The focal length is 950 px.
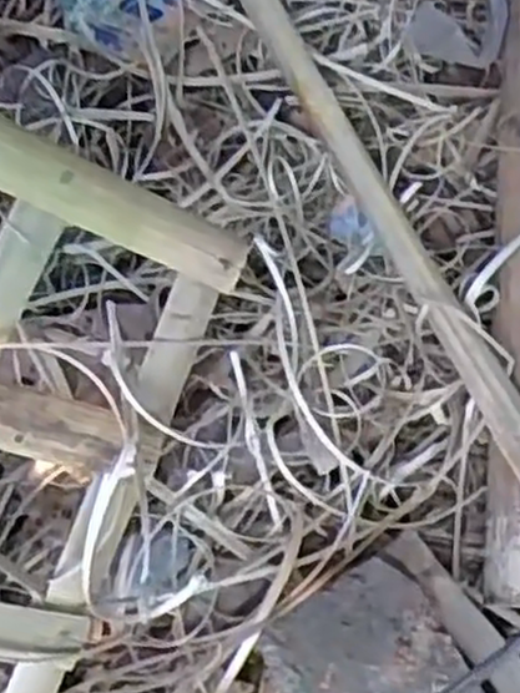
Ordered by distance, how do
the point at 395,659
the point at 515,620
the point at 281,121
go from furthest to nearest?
the point at 281,121
the point at 515,620
the point at 395,659

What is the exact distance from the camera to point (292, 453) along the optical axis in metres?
0.530

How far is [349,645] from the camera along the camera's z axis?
0.454m

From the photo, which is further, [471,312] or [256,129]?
[256,129]

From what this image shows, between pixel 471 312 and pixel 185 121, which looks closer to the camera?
pixel 471 312

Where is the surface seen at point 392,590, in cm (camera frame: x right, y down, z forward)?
(6.5, 11.8, 46.1)

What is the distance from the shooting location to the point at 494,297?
52.3 cm

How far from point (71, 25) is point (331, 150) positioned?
0.196 m

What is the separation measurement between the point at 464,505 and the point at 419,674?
109mm

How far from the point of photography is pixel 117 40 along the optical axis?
0.615 meters

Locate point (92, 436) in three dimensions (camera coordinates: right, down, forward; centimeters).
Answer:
(-7.6, 4.1, 45.0)

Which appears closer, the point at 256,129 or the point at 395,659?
the point at 395,659

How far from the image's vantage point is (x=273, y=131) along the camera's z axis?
594mm

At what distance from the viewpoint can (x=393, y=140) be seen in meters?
0.566

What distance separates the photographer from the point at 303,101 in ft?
1.886

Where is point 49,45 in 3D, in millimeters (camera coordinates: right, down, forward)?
(-134, -194, 627)

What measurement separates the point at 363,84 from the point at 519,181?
4.73 inches

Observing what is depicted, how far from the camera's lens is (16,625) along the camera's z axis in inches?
17.89

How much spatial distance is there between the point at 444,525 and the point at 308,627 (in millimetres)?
111

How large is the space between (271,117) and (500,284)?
17.6 centimetres

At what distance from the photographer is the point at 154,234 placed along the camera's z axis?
0.459 m

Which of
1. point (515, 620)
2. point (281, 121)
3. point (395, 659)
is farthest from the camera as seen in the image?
point (281, 121)

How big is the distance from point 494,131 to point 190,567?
1.012ft
